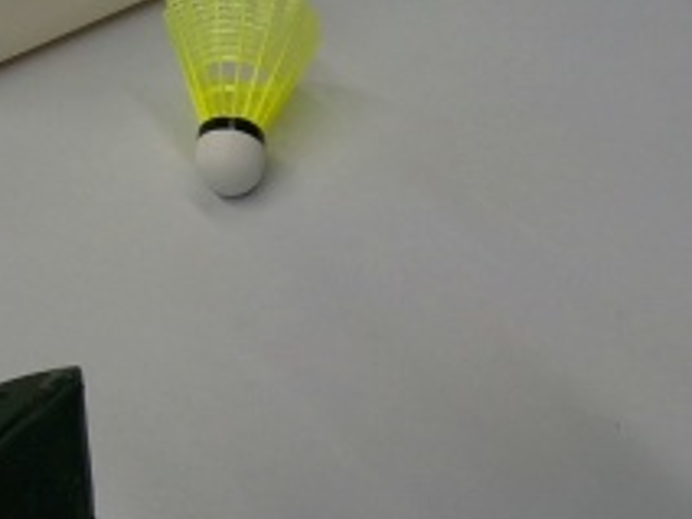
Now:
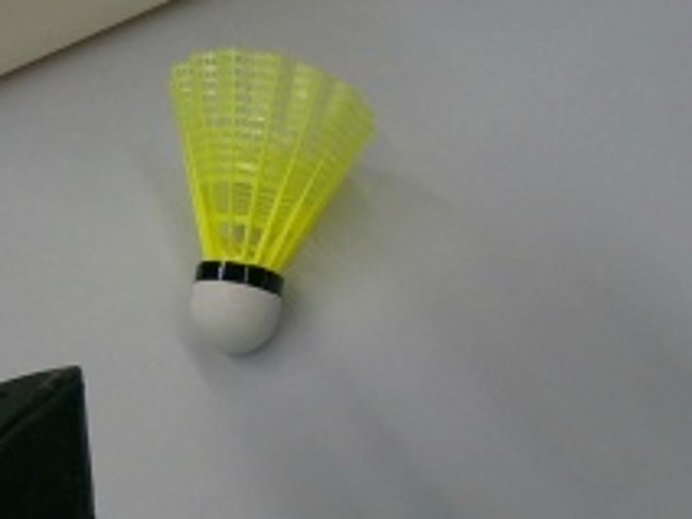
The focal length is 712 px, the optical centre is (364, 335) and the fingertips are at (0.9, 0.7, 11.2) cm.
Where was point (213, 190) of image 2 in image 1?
[206, 71]
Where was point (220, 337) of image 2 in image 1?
[219, 174]
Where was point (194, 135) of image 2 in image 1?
[188, 36]
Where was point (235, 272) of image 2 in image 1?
[228, 124]
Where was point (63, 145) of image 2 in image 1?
[74, 94]
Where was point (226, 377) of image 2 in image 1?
[226, 216]
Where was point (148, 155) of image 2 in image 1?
[146, 93]
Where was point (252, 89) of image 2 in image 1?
out of view
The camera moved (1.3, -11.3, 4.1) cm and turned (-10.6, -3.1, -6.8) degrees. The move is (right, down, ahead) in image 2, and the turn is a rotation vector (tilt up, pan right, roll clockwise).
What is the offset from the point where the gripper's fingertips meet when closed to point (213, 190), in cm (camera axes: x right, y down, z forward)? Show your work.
Match in image 1: (206, 71)
Lens distortion: small
Without the rotation = (206, 71) rotated by (10.6, 3.1, 6.8) degrees = (276, -105)
Parallax in y = -105 - 190 = -295 px
Pixels from centre = -105 - 335 = -440 px
Depth = (focal length * move down - pixels from centre * move ahead) / parallax = (712 * (-11.3) - (-440) * 4.1) / (-295) = (-8045.6 - (-1804)) / (-295) = -6241.6 / (-295) = 21.2 cm
Right of the camera = (x - centre x) * depth / focal length = (213 - 364) * 21.2 / 712 = -4.5 cm
Down from the camera = (y - centre y) * depth / focal length = (190 - 335) * 21.2 / 712 = -4.3 cm
Offset = (right, down, depth) - fingertips = (-4.5, -4.3, 21.2) - (0.9, 0.7, 11.2) = (-5.4, -5.0, 10.0) cm
Would the fingertips close on that exact spot? no
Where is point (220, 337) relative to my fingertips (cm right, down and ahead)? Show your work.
Match in image 1: (219, 174)
Lens distortion: small
Without the rotation = (219, 174) rotated by (10.6, 3.1, 6.8) degrees = (280, 15)
Parallax in y = 15 - 337 = -322 px
Pixels from centre = 15 - 335 = -320 px
Depth = (focal length * move down - pixels from centre * move ahead) / parallax = (712 * (-11.3) - (-320) * 4.1) / (-322) = (-8045.6 - (-1312)) / (-322) = -6733.6 / (-322) = 20.9 cm
Right of the camera = (x - centre x) * depth / focal length = (220 - 364) * 20.9 / 712 = -4.2 cm
Down from the camera = (y - centre y) * depth / focal length = (337 - 335) * 20.9 / 712 = 0.1 cm
Offset = (right, down, depth) - fingertips = (-4.2, 0.1, 20.9) - (0.9, 0.7, 11.2) = (-5.1, -0.6, 9.7) cm
Would the fingertips close on that exact spot? no
